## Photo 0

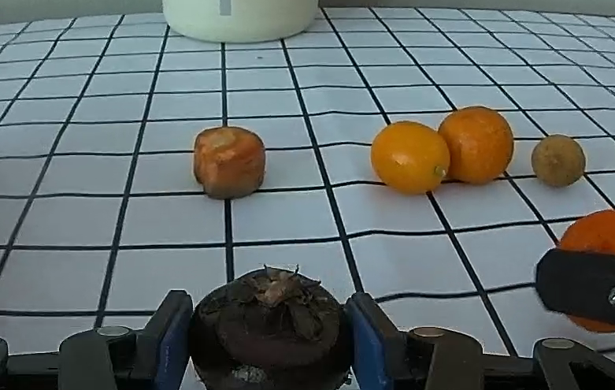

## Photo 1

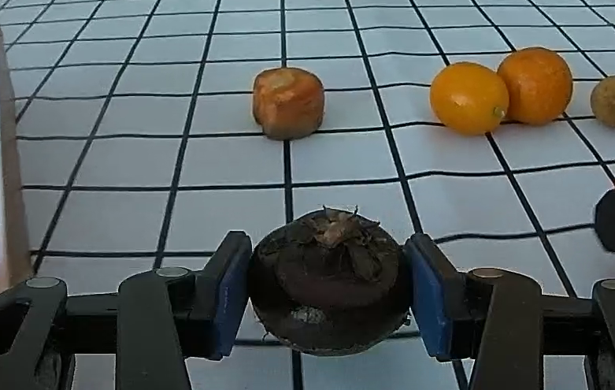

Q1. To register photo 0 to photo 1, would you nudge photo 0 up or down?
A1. Up

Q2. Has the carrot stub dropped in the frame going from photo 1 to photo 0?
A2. Yes

